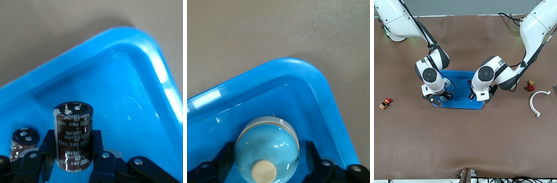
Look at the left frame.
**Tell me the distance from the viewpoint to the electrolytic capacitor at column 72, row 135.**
0.14 m.

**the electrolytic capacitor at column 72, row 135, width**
0.03 m.

